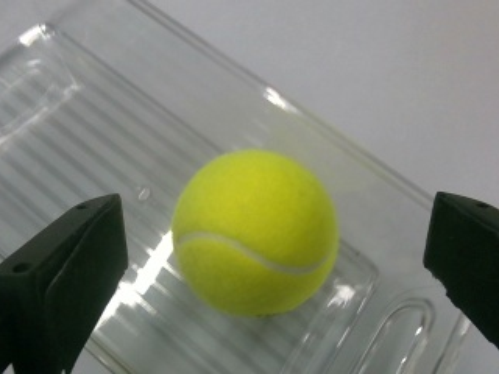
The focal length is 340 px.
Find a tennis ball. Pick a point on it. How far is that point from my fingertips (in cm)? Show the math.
Where the fingertips would meet: at (270, 209), depth ≈ 11.4 cm
Tennis ball: at (256, 228), depth ≈ 11.1 cm
Forward = object depth - fingertip depth = 11.1 - 11.4 = -0.3 cm
Right of the fingertips ≈ -0.5 cm
Down from the fingertips ≈ 0.6 cm
Distance = sqrt(forward^2 + right^2 + down^2) = sqrt((-0.3)^2 + (-0.5)^2 + 0.6^2) = 0.8 cm
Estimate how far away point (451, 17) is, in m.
0.239
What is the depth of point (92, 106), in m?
0.194
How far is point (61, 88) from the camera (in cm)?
19.6
